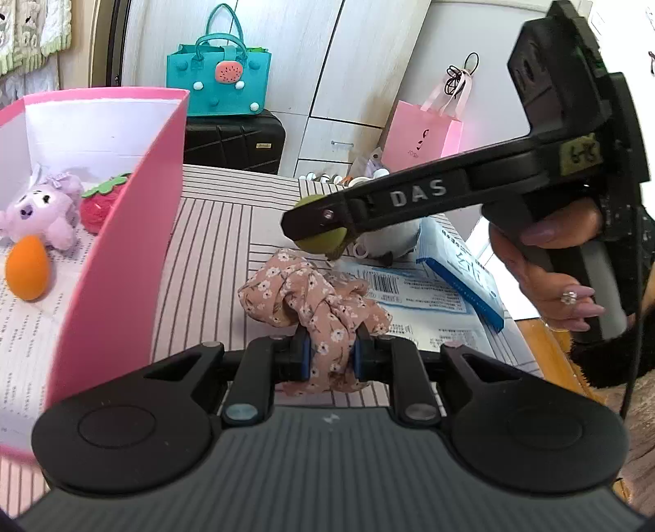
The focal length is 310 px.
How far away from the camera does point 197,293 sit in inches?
8.27

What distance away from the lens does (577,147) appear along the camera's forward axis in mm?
85

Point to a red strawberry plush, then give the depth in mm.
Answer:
[100,203], 195 mm

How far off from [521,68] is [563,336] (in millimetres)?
1711

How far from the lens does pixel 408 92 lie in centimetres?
106.9

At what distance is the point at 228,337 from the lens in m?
0.192

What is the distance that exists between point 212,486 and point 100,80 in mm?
1317

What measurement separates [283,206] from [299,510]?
1.006 ft

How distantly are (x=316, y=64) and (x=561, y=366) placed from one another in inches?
69.73

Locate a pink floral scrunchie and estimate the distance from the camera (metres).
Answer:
(311,299), 0.134 metres

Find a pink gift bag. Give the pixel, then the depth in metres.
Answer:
(422, 135), 0.902 metres

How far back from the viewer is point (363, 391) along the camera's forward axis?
19.0 cm

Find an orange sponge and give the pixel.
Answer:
(27, 268)

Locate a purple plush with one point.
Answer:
(41, 213)

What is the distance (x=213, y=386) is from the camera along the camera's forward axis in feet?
0.259

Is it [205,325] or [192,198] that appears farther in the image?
[192,198]

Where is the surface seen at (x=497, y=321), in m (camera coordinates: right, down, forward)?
(0.168, 0.070, 0.269)

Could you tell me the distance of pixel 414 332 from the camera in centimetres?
21.8

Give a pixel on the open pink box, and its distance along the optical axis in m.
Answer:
(123, 246), 0.108 m

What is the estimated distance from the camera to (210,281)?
0.728ft

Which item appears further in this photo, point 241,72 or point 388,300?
point 241,72

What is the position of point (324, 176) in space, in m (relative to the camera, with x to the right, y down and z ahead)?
(-0.023, -0.323, 1.274)
